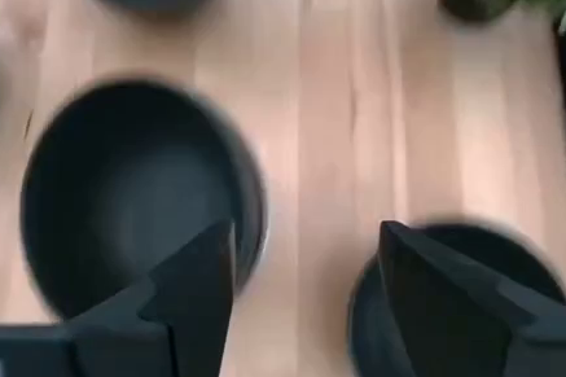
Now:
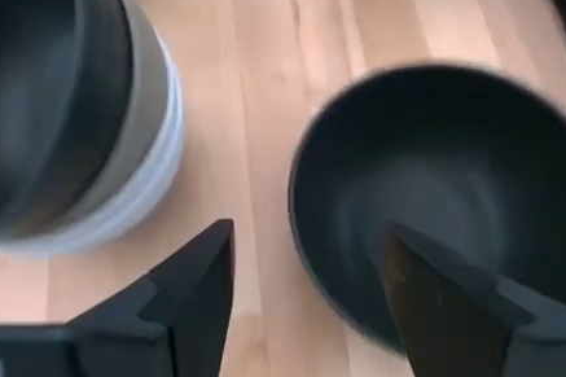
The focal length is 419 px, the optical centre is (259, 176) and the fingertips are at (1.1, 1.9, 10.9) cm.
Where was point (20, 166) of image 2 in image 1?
[132, 260]
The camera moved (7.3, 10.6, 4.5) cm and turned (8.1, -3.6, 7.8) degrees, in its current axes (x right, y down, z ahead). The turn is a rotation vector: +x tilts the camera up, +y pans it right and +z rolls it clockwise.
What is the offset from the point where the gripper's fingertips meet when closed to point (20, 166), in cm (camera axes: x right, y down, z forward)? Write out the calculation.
In image 1: (132, 260)
Lens distortion: small
With the camera's turn undone = (132, 260) rotated by (-8.1, 3.6, -7.8) degrees = (172, 337)
Shift in y = 337 − 166 = 171 px
Pixels from centre = 337 − 176 = 161 px
Depth = (focal length × move down − pixels from centre × move ahead) / shift = (419 × 10.6 − 161 × 4.5) / 171 = (4441.4 − 724.5) / 171 = 3716.9 / 171 = 21.7 cm
Right of the camera ≈ -12.5 cm
Down from the camera ≈ -0.5 cm
Offset = (right, down, depth) − fingertips = (-12.5, -0.5, 21.7) − (1.1, 1.9, 10.9) = (-13.6, -2.4, 10.8) cm
Would closing now pinch that exact spot? no
